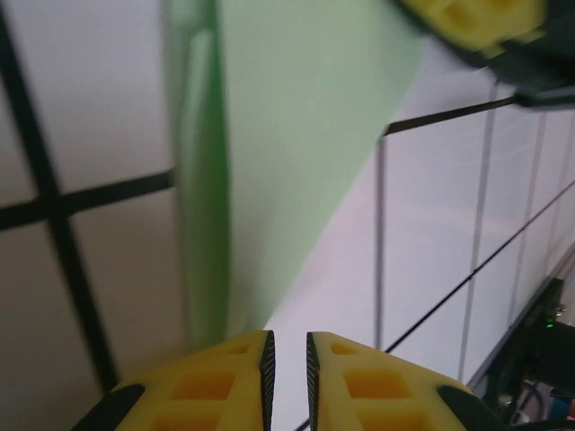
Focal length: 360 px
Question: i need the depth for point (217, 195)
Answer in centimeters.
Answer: Maybe 8.5 centimeters.

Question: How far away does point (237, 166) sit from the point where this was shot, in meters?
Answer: Somewhere near 0.087 meters.

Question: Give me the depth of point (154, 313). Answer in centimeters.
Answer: Point (154, 313) sits about 8.0 centimeters away.

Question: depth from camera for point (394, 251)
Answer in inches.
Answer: 5.8 inches from the camera.

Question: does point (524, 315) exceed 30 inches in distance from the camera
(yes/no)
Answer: no

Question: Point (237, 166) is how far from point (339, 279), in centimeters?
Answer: My estimate is 6.0 centimeters.

